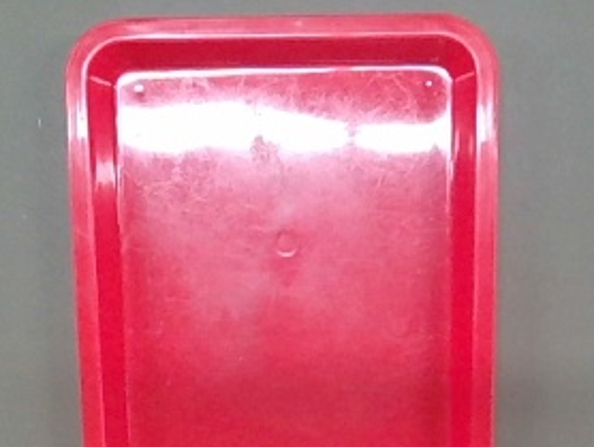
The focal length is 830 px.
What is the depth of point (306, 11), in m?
0.525
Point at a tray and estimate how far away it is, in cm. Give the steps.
Pixel: (283, 176)
Opposite edges: (77, 279), (494, 279)
Apparent size = 494 - 77 = 417 px
Real size: about 26.3 cm
Distance = focal length * real size / apparent size = 830 * 26.3 / 417 = 52.3 cm
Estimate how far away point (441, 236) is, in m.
0.545
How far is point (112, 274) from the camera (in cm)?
54.0
